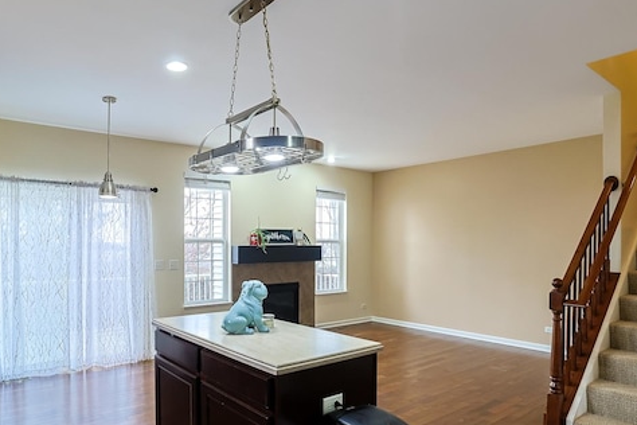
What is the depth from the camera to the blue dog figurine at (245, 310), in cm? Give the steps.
Opposite edges: (245, 280), (245, 334)
True size parallel to the image plane ≈ 30.8 cm
Size in the image = 334 − 280 = 54 px
Focal length ≈ 430 px
Depth = focal length × true size ÷ size in the image = 430 × 30.8 ÷ 54 = 245.3 cm
